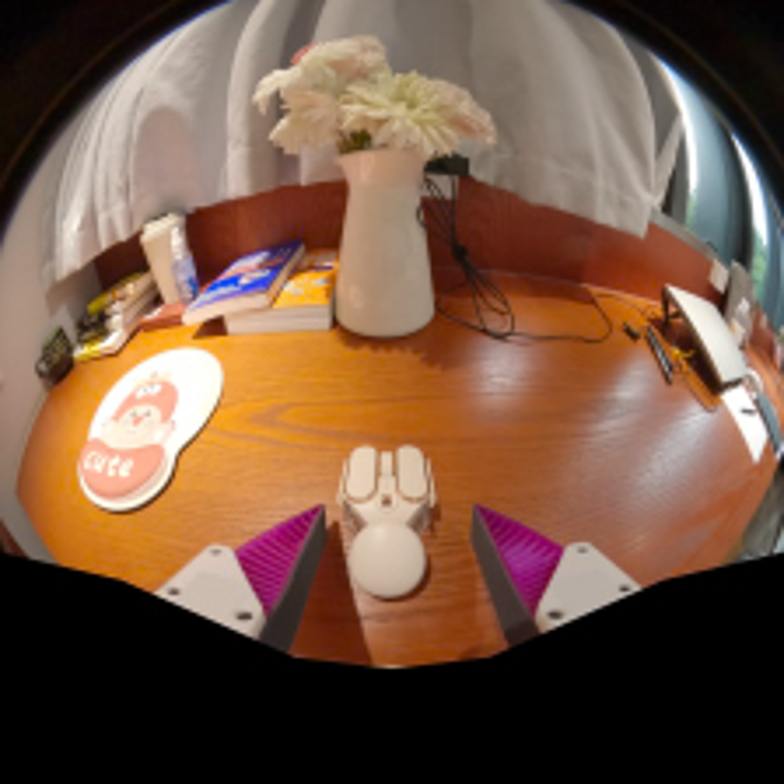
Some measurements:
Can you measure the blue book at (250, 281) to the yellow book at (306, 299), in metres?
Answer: 0.094 m.
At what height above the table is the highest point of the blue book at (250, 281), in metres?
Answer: 0.063 m.
